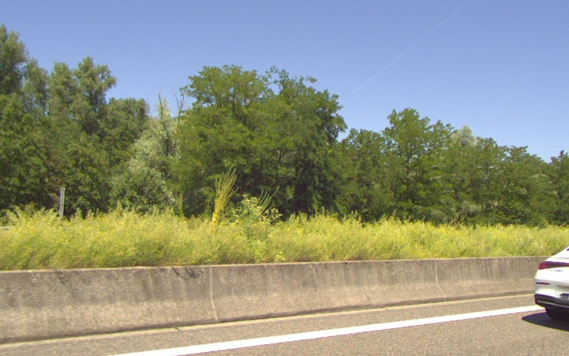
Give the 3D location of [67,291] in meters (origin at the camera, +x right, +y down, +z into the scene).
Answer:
(-2.85, 1.42, 6.00)

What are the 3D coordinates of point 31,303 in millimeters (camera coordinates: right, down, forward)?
(-3202, 1517, 5745)

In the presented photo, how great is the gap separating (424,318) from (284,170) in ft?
93.0

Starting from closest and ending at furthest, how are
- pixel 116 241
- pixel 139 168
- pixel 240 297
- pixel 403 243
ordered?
pixel 116 241 < pixel 240 297 < pixel 403 243 < pixel 139 168

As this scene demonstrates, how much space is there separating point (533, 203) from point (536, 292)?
57984mm

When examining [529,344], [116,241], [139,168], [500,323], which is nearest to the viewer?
[500,323]

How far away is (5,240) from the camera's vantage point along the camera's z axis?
239 inches

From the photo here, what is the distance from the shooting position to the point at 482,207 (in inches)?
2209

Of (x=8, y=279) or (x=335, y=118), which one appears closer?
(x=8, y=279)

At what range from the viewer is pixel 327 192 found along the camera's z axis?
40809 millimetres

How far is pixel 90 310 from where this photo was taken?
6028 millimetres

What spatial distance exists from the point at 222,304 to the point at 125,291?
1497mm

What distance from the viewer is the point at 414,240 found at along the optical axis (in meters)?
11.1

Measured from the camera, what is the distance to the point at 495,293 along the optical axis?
18.4ft

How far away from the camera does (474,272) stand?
5734mm

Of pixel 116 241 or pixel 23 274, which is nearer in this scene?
pixel 23 274

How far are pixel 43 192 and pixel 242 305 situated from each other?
157 ft

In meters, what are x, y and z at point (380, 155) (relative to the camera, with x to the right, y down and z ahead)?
(8.18, -1.80, 42.13)

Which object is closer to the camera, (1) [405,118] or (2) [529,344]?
(2) [529,344]

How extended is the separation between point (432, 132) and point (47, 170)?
129 feet

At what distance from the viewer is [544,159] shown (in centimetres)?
6725

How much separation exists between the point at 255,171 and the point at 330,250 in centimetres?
2853

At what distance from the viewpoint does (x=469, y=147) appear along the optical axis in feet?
184
